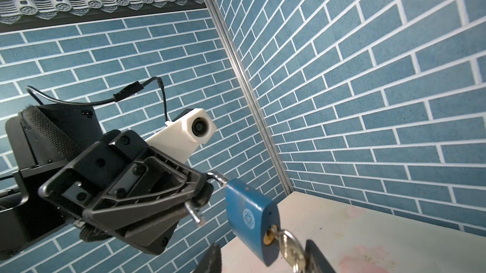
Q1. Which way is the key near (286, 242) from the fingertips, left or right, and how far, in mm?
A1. I'd say 14 millimetres right.

